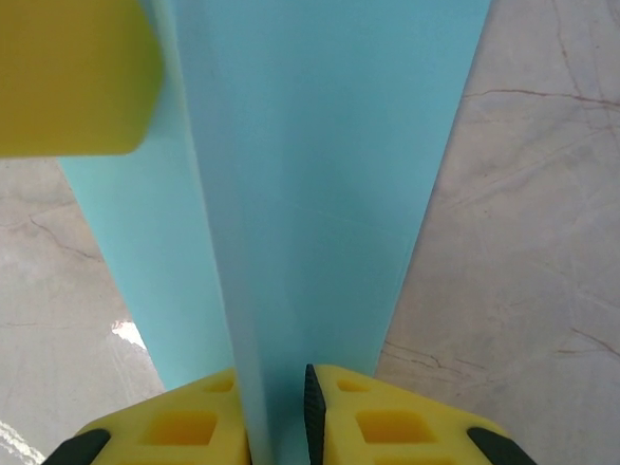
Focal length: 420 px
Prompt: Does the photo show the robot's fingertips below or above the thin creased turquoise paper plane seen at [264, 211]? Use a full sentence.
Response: In the photo, the robot's fingertips are below the thin creased turquoise paper plane seen at [264, 211].

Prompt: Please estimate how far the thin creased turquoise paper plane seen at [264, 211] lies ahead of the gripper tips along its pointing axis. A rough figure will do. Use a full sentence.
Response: The along-axis distance from the fingertips to the thin creased turquoise paper plane seen at [264, 211] works out to 2 cm.

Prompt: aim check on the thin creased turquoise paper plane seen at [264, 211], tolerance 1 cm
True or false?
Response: false

